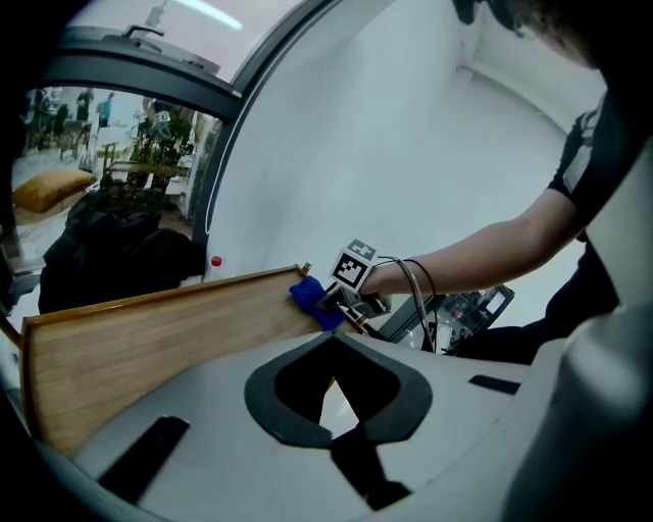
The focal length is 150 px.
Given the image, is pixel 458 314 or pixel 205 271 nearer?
pixel 205 271

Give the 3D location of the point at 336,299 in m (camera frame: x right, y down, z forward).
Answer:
(0.017, 0.089, 0.332)

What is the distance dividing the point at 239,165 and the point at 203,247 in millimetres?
359

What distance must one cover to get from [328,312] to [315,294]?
5.6 centimetres

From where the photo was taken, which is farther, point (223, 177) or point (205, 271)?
point (205, 271)

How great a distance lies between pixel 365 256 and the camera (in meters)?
0.273

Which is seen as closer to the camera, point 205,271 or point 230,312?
point 230,312

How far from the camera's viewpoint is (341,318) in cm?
37.6

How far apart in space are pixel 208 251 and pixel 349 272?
1.792 feet

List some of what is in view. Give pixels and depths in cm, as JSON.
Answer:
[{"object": "blue cloth", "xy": [309, 300], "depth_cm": 37.1}]

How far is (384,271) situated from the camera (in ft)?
0.890

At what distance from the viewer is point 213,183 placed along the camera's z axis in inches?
16.16

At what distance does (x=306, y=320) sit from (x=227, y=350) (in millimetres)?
184

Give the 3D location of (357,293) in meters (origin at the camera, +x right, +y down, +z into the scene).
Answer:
(0.056, 0.066, 0.287)

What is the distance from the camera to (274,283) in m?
0.383

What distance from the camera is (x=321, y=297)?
371mm

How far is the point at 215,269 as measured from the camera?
1.376 ft

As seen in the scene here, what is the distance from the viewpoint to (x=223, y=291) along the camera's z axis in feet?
0.919
